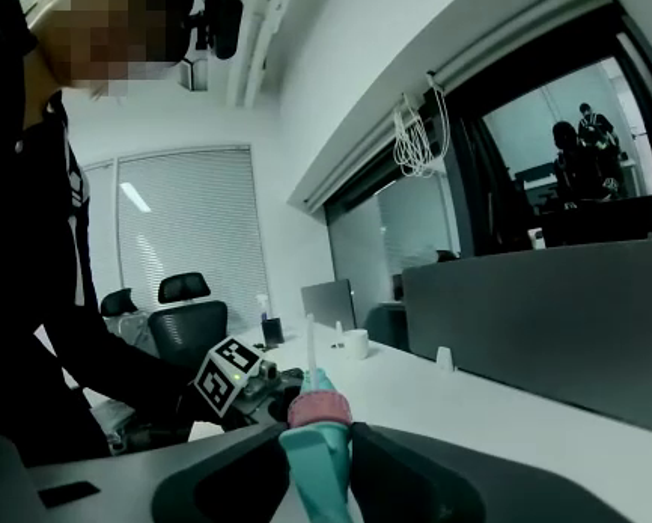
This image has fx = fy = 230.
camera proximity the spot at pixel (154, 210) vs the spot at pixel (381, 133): spot at pixel (381, 133)
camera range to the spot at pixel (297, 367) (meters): 0.65
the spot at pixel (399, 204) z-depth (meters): 1.48
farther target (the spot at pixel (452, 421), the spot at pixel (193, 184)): spot at pixel (193, 184)
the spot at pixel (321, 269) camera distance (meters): 2.02
